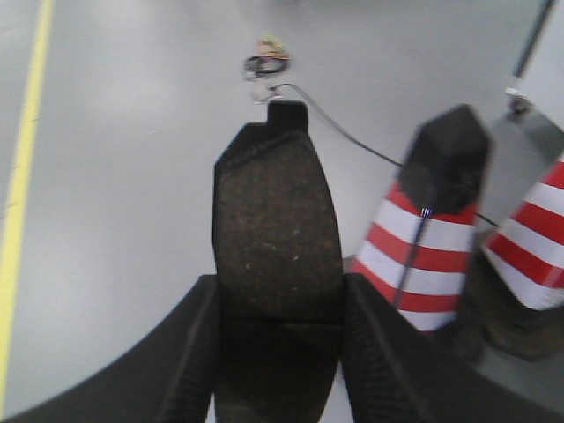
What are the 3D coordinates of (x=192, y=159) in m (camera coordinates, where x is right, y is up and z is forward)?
(-0.333, 0.140, 1.635)

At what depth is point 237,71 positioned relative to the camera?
199.9cm

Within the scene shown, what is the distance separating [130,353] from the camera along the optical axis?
0.290 feet

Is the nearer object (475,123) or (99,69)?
(475,123)

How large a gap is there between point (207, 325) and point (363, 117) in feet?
5.735

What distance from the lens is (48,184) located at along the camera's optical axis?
5.432 feet

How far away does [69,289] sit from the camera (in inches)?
47.59

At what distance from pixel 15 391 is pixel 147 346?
1537 mm

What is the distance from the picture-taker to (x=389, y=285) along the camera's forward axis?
1.163 metres

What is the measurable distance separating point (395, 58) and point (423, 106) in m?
0.316

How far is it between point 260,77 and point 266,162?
2412 mm

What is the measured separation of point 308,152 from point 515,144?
2.255 m

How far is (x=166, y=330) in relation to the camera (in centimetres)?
9.8

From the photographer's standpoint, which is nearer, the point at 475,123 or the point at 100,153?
the point at 475,123

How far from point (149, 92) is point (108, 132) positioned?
0.229 m

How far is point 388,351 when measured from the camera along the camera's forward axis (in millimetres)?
89

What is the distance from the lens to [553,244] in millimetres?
1155

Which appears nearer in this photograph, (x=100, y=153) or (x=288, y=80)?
(x=100, y=153)

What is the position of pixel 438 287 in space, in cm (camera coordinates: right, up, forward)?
(40.1, -23.2, 112.0)

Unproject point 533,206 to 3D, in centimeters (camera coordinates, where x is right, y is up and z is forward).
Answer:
(70.1, -2.6, 122.2)

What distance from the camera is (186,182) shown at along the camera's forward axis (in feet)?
5.256

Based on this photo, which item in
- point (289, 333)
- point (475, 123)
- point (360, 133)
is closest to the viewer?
point (289, 333)

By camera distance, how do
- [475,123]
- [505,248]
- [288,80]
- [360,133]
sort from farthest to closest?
1. [288,80]
2. [360,133]
3. [505,248]
4. [475,123]
